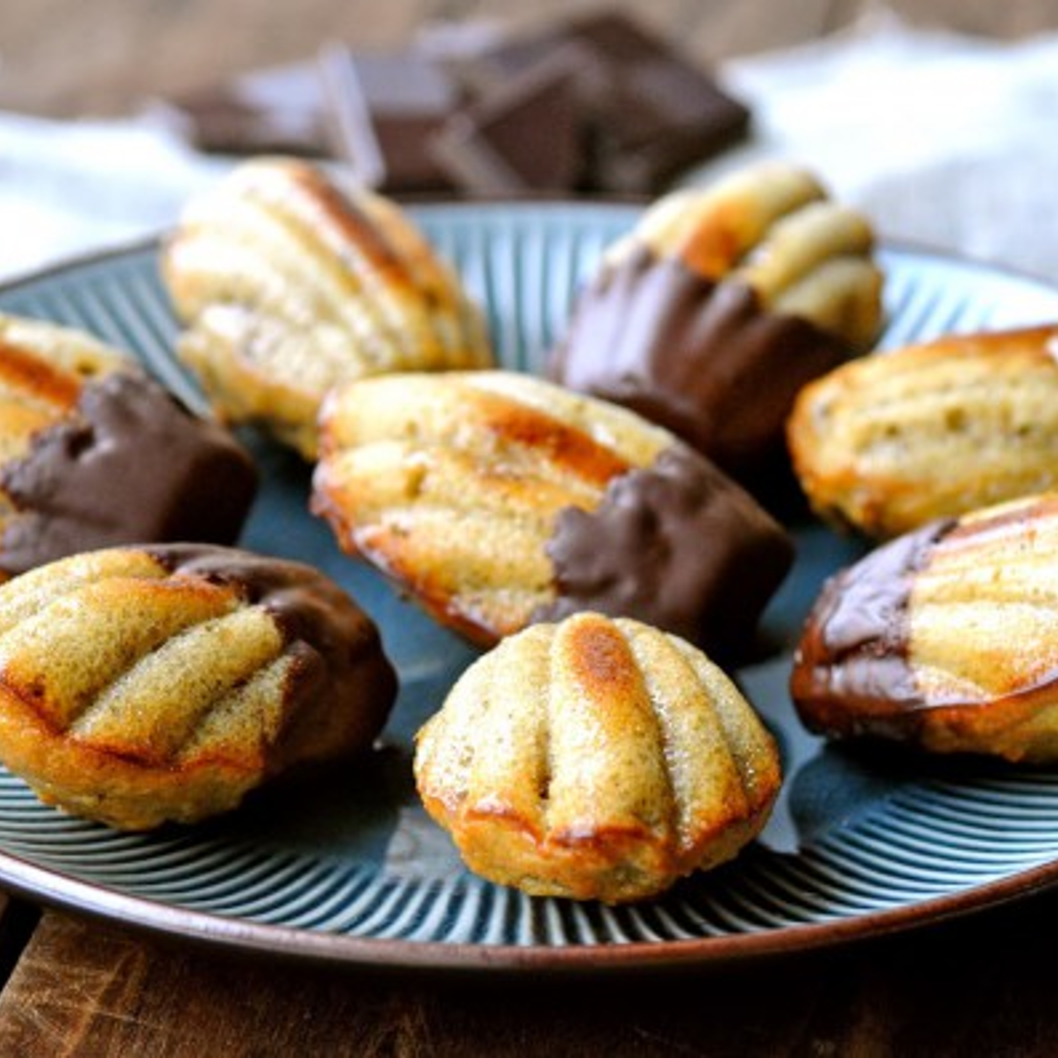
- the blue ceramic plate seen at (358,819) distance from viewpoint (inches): 18
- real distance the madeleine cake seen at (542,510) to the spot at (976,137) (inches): 8
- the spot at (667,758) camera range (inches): 17
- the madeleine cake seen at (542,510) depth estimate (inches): 19
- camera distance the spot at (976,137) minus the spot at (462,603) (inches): 7
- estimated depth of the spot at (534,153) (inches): 25
